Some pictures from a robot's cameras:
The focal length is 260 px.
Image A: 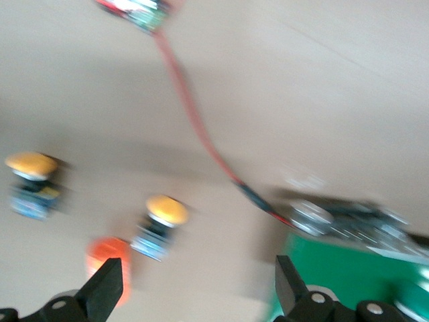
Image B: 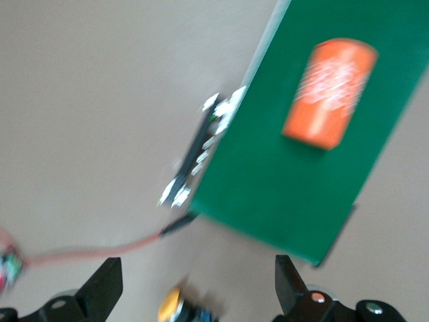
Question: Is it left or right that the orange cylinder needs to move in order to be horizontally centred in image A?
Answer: Right.

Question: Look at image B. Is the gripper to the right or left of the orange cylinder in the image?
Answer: Left.

